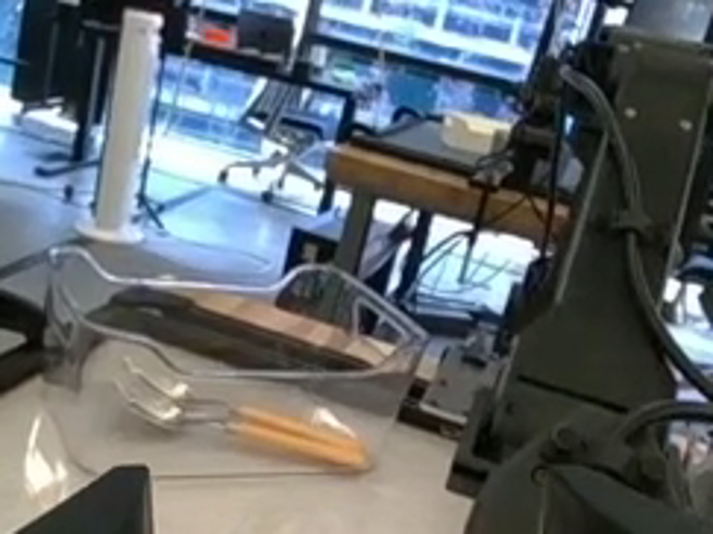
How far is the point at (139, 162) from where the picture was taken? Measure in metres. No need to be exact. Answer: 3.6 meters
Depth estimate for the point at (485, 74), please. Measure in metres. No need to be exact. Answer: 4.6 meters
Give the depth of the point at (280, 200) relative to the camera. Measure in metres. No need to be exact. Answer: 4.4 meters
